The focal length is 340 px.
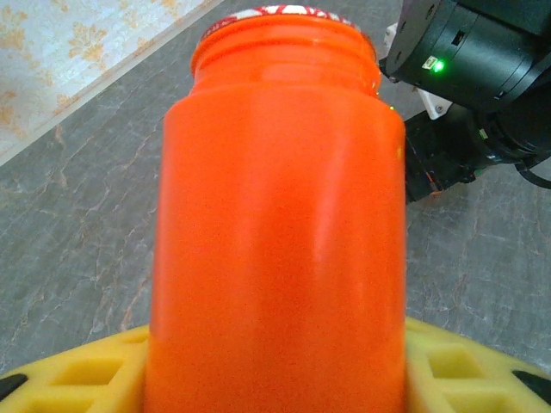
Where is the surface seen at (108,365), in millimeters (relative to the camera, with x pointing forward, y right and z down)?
(66, -32, 31)

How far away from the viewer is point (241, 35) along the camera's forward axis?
61mm

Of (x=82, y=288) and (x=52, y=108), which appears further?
(x=52, y=108)

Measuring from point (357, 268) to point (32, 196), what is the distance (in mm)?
432

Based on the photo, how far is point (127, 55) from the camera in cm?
50.0

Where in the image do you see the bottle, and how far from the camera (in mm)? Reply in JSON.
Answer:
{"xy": [275, 224], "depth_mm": 54}

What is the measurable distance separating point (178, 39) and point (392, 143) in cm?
52.0

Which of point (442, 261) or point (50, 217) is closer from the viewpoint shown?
point (442, 261)

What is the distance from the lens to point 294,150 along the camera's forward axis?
5.5cm

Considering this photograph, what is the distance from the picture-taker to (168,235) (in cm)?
6.2

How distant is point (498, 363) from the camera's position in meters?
0.06

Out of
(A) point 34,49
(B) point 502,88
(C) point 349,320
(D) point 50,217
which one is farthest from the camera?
(A) point 34,49

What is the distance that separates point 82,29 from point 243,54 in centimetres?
49.0

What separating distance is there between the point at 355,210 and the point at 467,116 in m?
0.22

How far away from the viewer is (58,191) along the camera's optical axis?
380 millimetres

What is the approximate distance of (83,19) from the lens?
432 mm

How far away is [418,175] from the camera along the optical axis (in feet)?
0.87

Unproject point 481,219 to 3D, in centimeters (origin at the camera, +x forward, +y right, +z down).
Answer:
(32.0, 20.1, 1.2)
